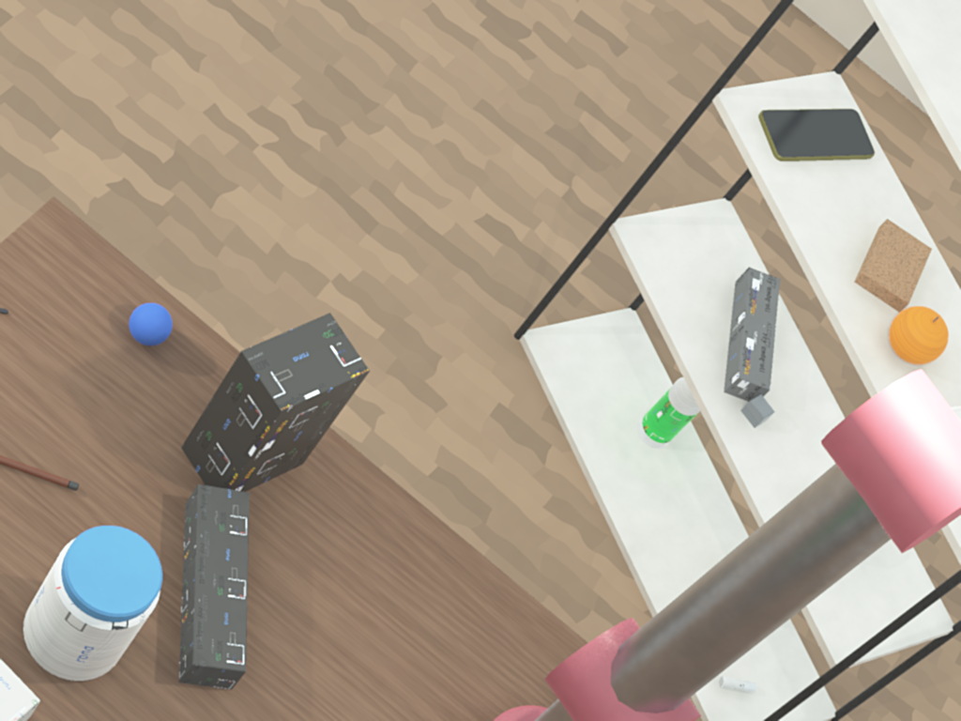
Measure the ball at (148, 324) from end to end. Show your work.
Actual size ≈ 3.9 cm
Opposite edges: (129, 324), (172, 324)
Apparent size = 172 - 129 = 43 px
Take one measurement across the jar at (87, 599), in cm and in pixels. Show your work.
Actual size ≈ 8.7 cm
Opposite edges: (49, 573), (136, 632)
Apparent size = √((136 - 49)² + (632 - 573)²) = 105 px
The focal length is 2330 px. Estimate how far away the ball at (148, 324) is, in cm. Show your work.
Depth = focal length · actual size / apparent size = 2330 · 3.9 / 43 = 211.3 cm
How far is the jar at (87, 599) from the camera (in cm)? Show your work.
Depth = focal length · actual size / apparent size = 2330 · 8.7 / 105 = 193.1 cm
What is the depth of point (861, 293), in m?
2.750
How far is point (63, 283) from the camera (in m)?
2.176
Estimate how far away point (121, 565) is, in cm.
190.2
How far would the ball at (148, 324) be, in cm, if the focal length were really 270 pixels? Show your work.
Depth = focal length · actual size / apparent size = 270 · 3.9 / 43 = 24.5 cm
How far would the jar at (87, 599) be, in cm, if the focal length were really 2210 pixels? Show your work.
Depth = focal length · actual size / apparent size = 2210 · 8.7 / 105 = 183.1 cm
